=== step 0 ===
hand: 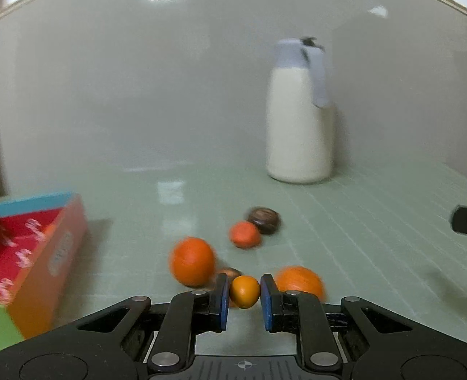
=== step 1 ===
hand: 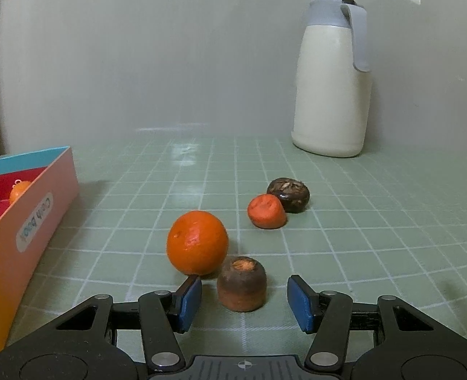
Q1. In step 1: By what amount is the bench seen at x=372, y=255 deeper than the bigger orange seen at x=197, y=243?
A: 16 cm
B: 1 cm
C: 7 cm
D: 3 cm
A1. D

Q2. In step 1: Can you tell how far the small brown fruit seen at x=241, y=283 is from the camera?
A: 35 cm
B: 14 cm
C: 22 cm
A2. B

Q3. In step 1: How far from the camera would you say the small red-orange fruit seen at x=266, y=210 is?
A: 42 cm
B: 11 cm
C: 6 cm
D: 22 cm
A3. D

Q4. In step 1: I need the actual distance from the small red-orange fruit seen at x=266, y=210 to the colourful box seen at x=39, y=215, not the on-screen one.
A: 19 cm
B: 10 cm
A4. A

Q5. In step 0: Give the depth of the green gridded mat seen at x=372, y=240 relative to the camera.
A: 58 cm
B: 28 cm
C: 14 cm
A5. B

